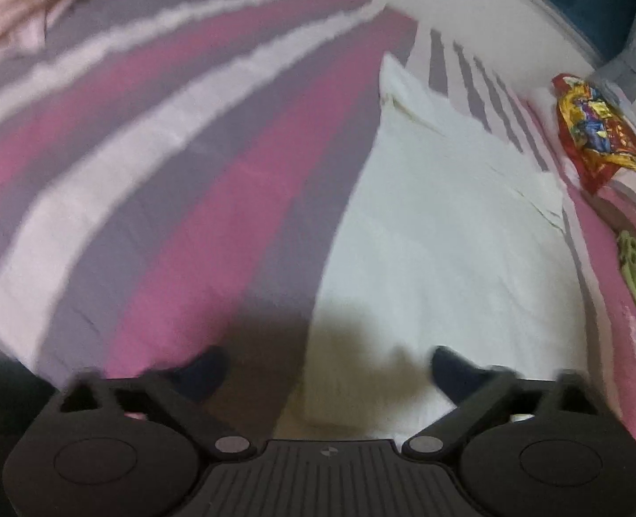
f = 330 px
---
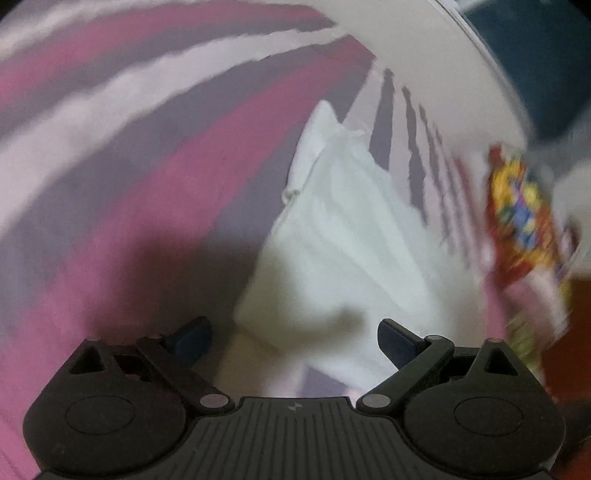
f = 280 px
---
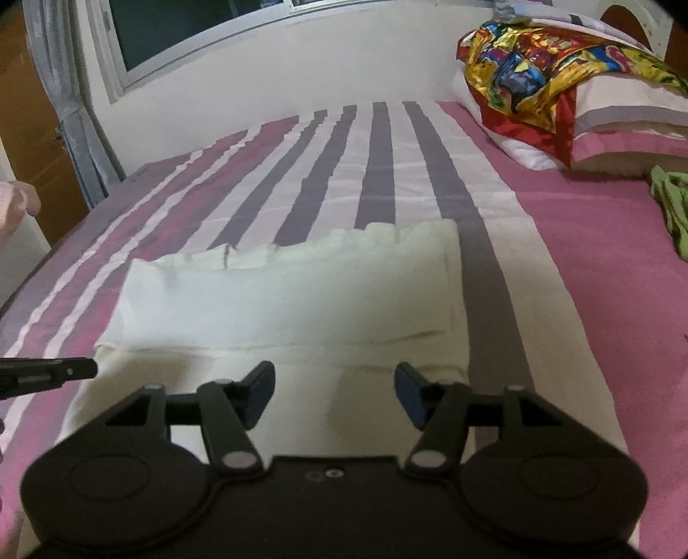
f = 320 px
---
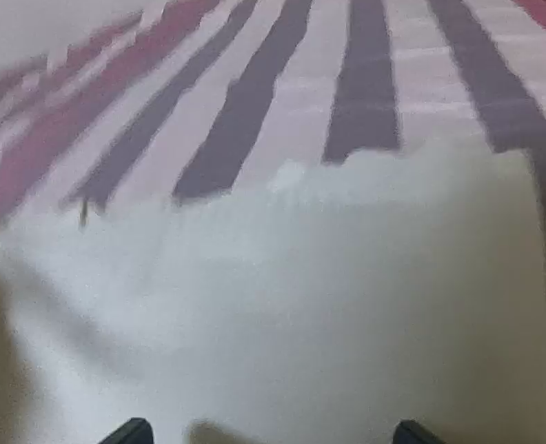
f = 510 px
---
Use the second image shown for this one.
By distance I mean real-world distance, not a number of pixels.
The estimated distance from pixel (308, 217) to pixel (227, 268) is 9 cm.
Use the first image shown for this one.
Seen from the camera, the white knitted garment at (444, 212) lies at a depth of 29 cm.
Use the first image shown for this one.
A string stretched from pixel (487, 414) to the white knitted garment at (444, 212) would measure 25 cm.
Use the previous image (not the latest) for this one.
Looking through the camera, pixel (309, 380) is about 23 cm away.
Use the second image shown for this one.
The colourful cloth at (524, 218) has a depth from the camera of 59 cm.
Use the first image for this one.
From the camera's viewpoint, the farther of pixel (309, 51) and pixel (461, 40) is pixel (461, 40).
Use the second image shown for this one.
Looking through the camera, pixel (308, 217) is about 22 cm away.
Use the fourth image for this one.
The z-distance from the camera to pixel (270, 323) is 22 cm.
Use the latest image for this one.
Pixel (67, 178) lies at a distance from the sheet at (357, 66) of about 28 cm.
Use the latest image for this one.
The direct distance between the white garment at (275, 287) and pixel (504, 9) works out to 52 cm.
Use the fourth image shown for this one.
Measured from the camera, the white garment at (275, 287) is 24 cm away.
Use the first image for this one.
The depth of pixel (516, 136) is 63 cm.
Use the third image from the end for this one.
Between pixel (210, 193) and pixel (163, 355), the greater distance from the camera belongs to pixel (210, 193).
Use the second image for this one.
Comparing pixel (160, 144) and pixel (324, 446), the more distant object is pixel (160, 144).
